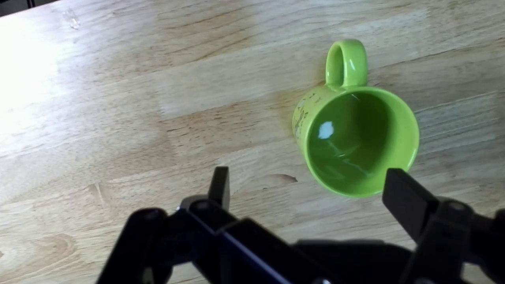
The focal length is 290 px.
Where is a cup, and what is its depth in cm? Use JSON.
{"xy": [356, 128], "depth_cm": 30.0}
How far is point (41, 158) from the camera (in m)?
0.33
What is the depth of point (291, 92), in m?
0.30
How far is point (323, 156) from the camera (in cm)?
29.6
